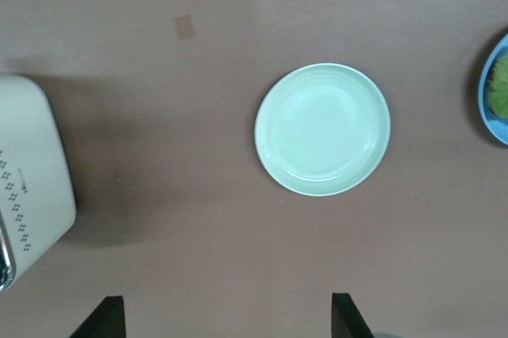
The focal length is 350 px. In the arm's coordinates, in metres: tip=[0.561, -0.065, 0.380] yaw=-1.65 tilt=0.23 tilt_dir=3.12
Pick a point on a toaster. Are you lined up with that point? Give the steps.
Toaster: at (18, 205)
Spot straight below the gripper: (241, 131)
Offset right in the picture ≈ -0.262 m
Offset up in the picture ≈ -0.051 m
Picture right, in the arm's axes = (cos(yaw), sin(yaw)) = (cos(-1.65), sin(-1.65)) = (-0.079, -0.997)
Picture up, in the arm's axes = (-sin(yaw), cos(yaw)) = (0.997, -0.079)
Move = offset right × picture right + offset up × picture up = -0.262 × (-0.079, -0.997) + (-0.051) × (0.997, -0.079) = (-0.030, 0.265) m
Target = tip + move = (0.561, -0.065) + (-0.030, 0.265) = (0.531, 0.200) m
Distance to move = √((-0.030)² + 0.265²) = 0.267 m
Lined up (within 0.02 m)? 0.267 ≥ 0.02, so no
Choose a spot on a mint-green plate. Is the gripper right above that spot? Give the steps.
Mint-green plate: at (323, 120)
Spot straight below the gripper: (241, 131)
Offset right in the picture ≈ 0.123 m
Offset up in the picture ≈ 0.016 m
Picture right, in the arm's axes = (cos(yaw), sin(yaw)) = (cos(-1.65), sin(-1.65)) = (-0.079, -0.997)
Picture up, in the arm's axes = (-sin(yaw), cos(yaw)) = (0.997, -0.079)
Move = offset right × picture right + offset up × picture up = 0.123 × (-0.079, -0.997) + 0.016 × (0.997, -0.079) = (0.006, -0.124) m
Target = tip + move = (0.561, -0.065) + (0.006, -0.124) = (0.567, -0.189) m
Distance to move = √(0.006² + (-0.124)²) = 0.124 m
Lined up (within 0.02 m)? 0.124 ≥ 0.02, so no
